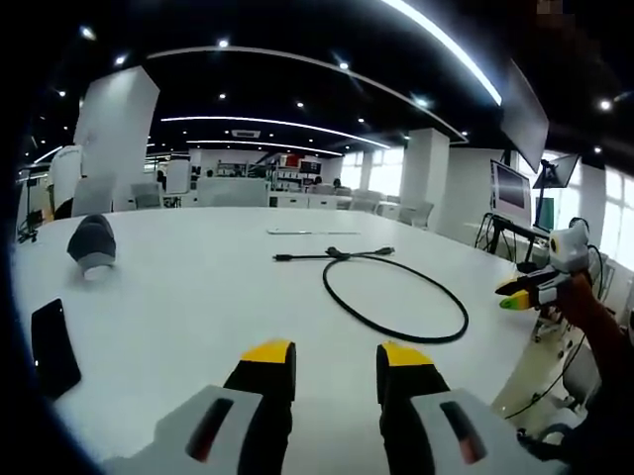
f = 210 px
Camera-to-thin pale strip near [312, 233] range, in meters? 0.59 m
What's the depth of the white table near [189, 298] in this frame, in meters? 0.21 m
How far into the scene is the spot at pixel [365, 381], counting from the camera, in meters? 0.14 m
